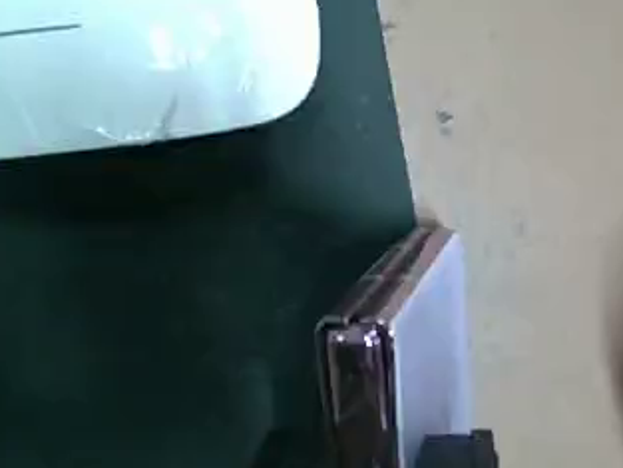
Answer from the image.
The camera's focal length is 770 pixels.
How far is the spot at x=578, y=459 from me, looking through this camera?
0.237 m
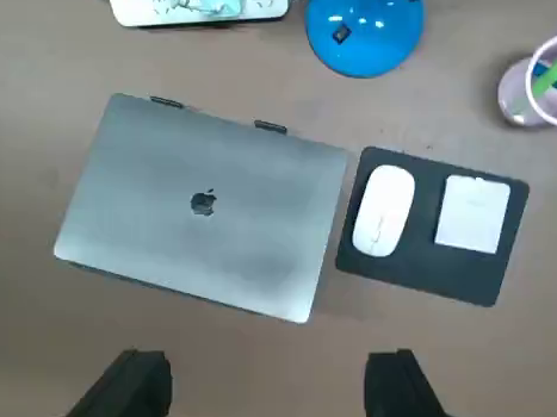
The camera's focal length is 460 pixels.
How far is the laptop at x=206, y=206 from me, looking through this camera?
0.544 m
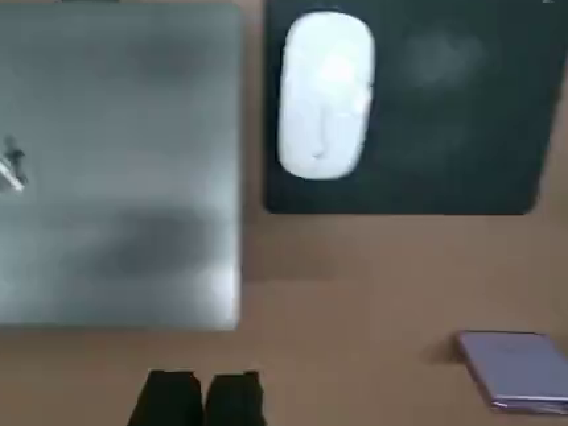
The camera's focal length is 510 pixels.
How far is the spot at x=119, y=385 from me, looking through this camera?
0.449 m
